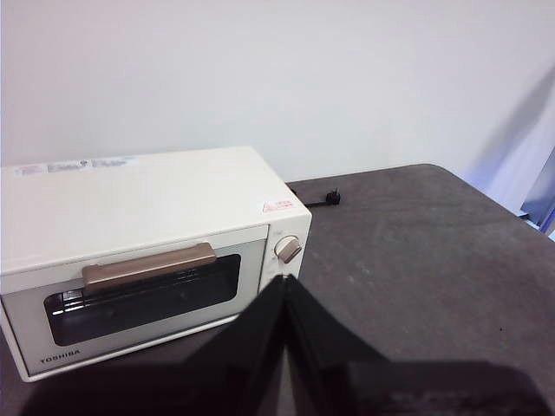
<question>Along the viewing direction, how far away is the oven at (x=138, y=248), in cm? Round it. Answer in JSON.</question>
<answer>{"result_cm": 42}</answer>
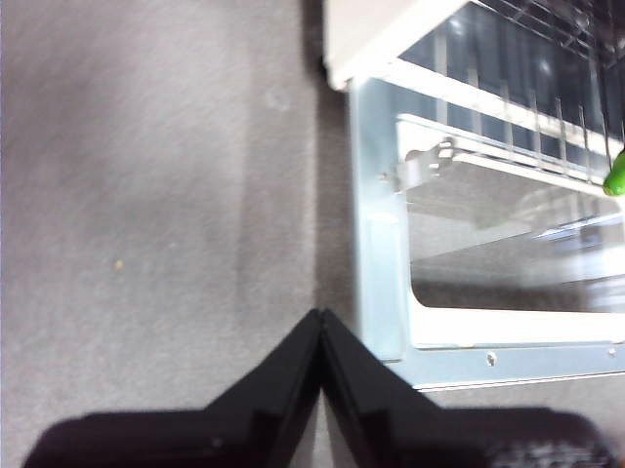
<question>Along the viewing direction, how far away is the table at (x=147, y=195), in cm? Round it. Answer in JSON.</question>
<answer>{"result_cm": 21}</answer>
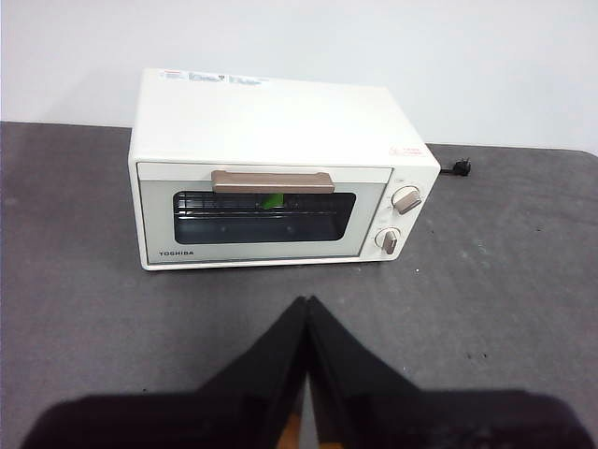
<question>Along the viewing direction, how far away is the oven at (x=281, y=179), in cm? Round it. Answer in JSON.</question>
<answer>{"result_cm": 47}</answer>
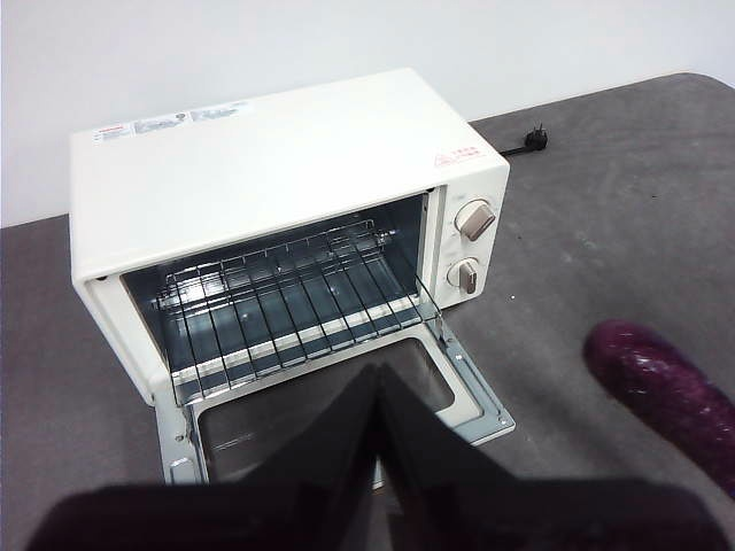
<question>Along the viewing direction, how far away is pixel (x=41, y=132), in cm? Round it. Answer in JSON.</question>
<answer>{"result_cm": 66}</answer>
